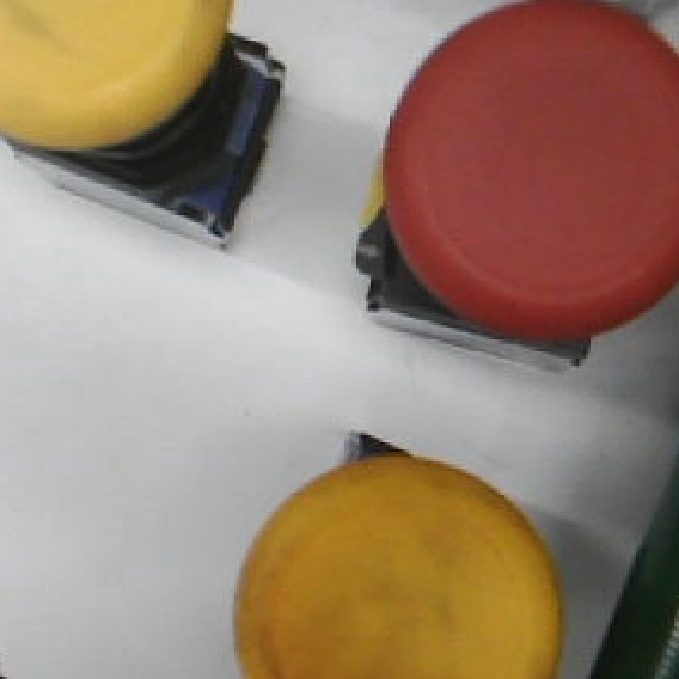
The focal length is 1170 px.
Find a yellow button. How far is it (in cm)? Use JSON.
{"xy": [395, 606], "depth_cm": 13.3}
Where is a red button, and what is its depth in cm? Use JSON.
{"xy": [551, 163], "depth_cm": 13.2}
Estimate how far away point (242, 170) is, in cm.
19.1
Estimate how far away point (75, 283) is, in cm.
20.8
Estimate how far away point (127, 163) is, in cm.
17.1
